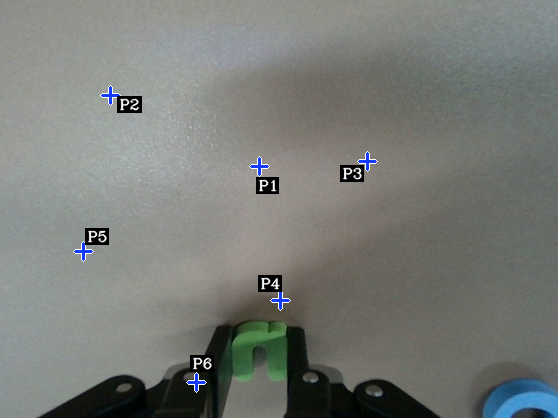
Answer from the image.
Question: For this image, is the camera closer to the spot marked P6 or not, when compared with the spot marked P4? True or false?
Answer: True.

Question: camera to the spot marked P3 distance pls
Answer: About 5.4 inches.

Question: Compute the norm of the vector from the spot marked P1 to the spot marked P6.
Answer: About 3.1 inches.

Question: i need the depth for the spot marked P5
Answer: About 6.0 inches.

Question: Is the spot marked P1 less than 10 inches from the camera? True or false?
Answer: True.

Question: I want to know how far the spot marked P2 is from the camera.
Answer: About 5.4 inches.

